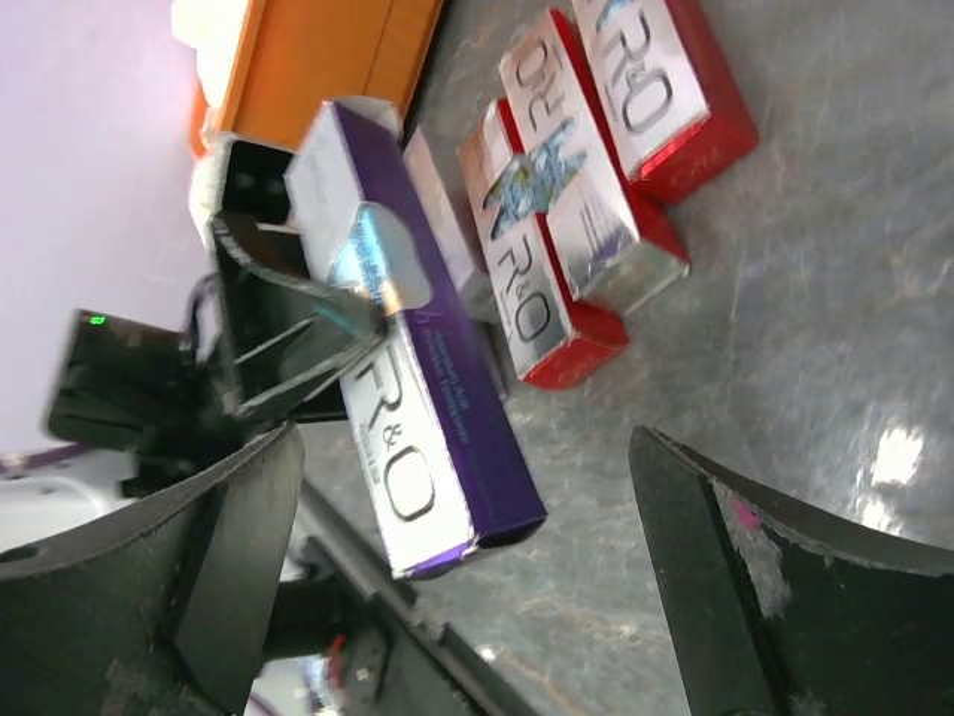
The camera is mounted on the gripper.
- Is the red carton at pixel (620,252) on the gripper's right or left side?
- Right.
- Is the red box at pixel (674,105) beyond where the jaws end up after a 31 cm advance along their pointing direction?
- No.
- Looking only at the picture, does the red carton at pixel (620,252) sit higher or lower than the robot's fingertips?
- Higher.
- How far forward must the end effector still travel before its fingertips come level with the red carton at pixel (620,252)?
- 12.5 cm.
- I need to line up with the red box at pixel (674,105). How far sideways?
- Right 8.9 cm.
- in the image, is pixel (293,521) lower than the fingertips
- Yes.
